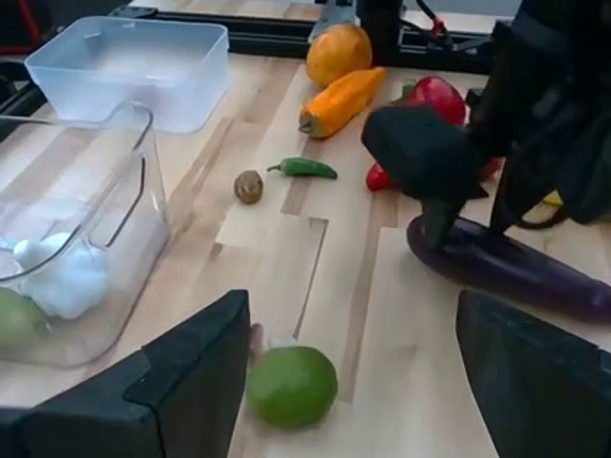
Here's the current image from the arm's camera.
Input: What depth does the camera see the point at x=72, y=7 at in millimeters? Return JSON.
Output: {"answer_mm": 2822}
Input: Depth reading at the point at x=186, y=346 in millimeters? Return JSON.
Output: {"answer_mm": 76}
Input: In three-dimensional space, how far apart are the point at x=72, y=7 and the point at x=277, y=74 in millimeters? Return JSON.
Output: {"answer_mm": 2869}
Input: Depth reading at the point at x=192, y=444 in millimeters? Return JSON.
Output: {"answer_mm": 71}
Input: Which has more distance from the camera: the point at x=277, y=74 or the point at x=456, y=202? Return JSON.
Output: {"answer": "point at x=277, y=74"}
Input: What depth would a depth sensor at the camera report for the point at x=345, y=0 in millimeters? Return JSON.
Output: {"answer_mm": 664}
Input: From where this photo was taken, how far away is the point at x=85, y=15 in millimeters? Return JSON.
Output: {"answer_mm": 2753}
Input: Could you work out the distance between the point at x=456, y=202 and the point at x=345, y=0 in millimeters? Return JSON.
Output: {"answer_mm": 511}
